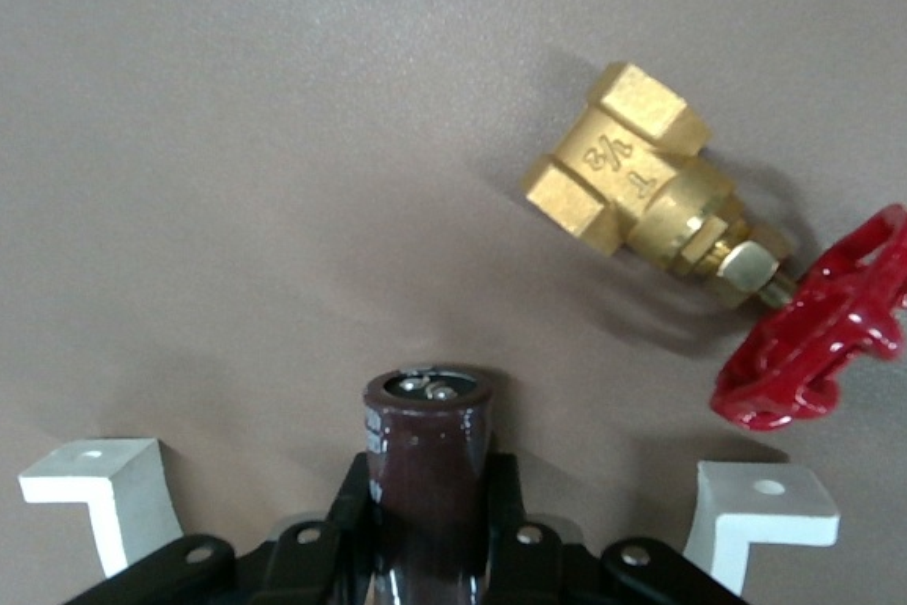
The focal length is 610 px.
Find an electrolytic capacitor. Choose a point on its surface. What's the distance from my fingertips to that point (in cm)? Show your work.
Where the fingertips would meet: pixel (433, 510), depth ≈ 16.4 cm
Electrolytic capacitor: pixel (429, 480), depth ≈ 13.1 cm
Forward = object depth - fingertip depth = 13.1 - 16.4 = -3.3 cm
Right of the fingertips ≈ 0.1 cm
Down from the fingertips ≈ -1.9 cm
Total distance = √(forward² + right² + down²) = √((-3.3)² + 0.1² + (-1.9)²) = 3.8 cm
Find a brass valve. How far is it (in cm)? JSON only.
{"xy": [640, 179], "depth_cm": 12.2}
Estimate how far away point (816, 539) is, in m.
0.131
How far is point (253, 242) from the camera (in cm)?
16.0
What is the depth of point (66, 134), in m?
0.161
